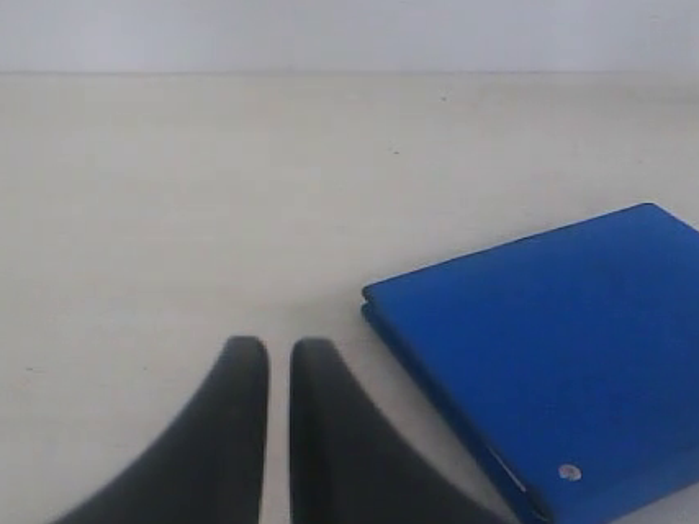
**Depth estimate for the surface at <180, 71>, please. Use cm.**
about 67.4 centimeters

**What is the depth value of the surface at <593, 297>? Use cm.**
about 40.5 centimeters

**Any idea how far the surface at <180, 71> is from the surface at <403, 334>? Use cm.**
about 39.0 centimeters

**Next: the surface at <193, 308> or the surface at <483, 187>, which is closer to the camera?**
the surface at <193, 308>

